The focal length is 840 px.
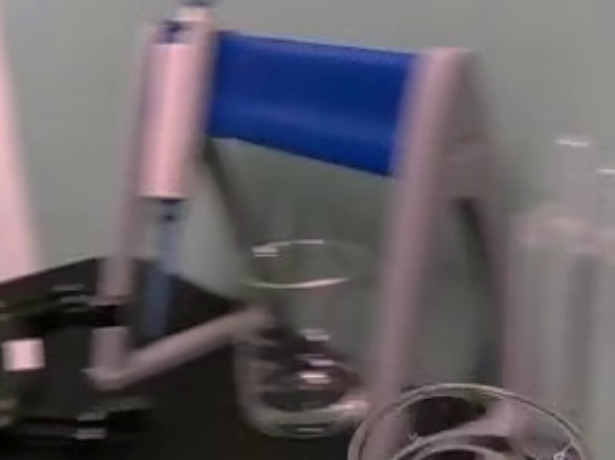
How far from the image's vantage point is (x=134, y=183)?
615mm

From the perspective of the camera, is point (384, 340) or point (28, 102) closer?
point (384, 340)

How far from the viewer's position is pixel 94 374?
0.672 meters

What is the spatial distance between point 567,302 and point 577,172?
0.248ft

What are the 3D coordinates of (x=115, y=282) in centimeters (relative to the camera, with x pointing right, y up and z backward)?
(-13.9, -3.9, -64.2)

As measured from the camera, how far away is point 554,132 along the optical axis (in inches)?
19.27

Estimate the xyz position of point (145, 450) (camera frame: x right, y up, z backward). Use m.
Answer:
(-0.107, -0.148, -0.581)

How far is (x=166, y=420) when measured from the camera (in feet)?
2.018

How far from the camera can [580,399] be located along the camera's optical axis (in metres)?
0.512

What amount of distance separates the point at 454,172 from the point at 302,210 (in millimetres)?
275

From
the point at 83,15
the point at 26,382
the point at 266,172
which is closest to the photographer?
the point at 26,382

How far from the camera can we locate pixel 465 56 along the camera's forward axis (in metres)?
0.426

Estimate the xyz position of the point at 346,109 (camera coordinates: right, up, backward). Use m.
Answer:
(0.024, 0.070, -0.484)

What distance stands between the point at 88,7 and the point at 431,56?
1.855ft

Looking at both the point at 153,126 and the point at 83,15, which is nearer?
the point at 153,126

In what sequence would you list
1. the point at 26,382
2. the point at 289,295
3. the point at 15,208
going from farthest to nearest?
the point at 15,208
the point at 289,295
the point at 26,382

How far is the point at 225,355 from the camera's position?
71.0cm

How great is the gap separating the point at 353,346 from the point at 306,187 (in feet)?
0.519

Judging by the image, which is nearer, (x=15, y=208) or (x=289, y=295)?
(x=289, y=295)

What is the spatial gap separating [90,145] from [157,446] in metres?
0.477

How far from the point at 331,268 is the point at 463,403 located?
44.6 cm

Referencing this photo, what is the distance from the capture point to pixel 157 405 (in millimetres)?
636

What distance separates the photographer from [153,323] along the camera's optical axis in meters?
0.651
